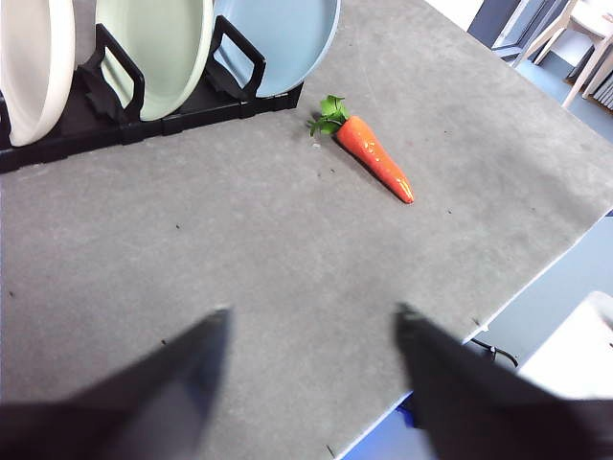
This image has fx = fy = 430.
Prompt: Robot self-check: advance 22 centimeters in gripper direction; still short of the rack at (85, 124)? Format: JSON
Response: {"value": true}

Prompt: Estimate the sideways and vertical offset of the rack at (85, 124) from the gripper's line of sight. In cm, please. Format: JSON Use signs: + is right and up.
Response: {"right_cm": -24.3, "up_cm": 1.4}

